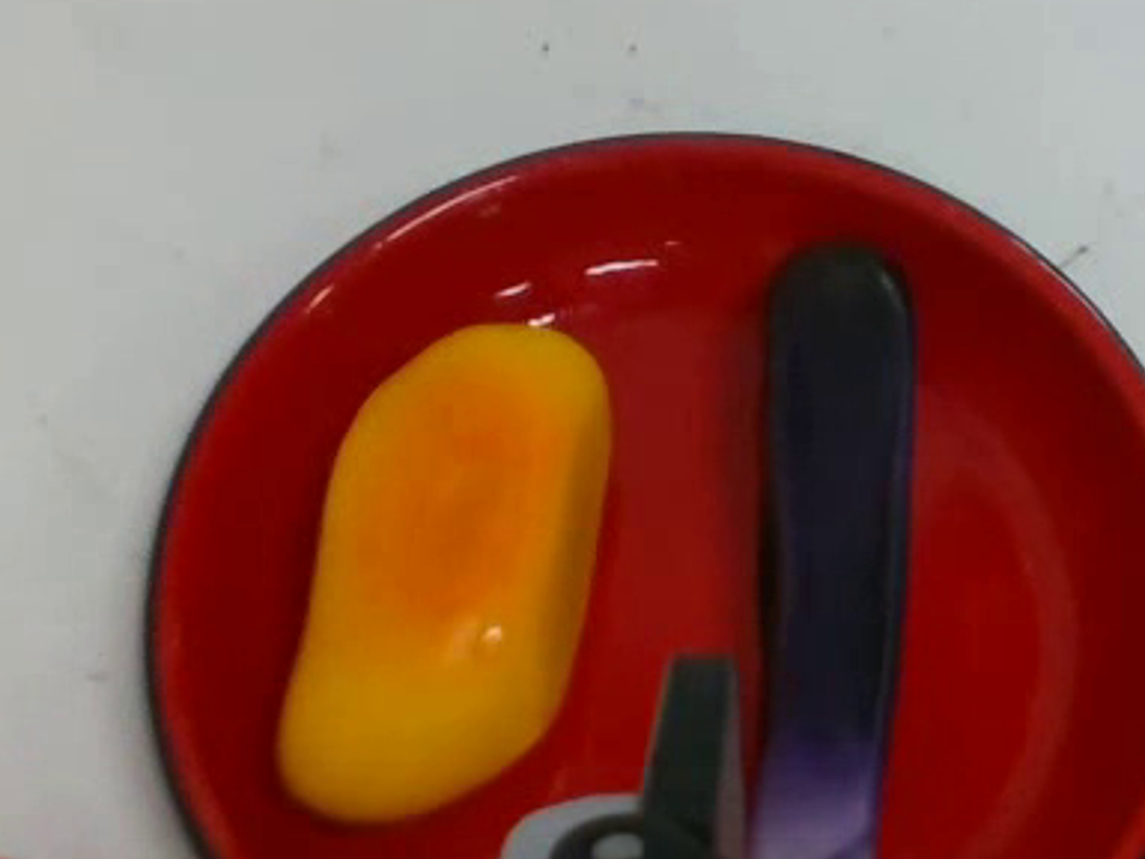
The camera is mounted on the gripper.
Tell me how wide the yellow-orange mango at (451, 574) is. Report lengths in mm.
61 mm
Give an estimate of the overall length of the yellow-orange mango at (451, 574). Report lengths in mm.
118 mm
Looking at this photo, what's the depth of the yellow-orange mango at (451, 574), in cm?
39.3 cm
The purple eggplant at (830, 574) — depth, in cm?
41.6 cm
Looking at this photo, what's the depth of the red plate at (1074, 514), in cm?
45.8 cm
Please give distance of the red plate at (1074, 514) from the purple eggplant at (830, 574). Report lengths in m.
0.076 m
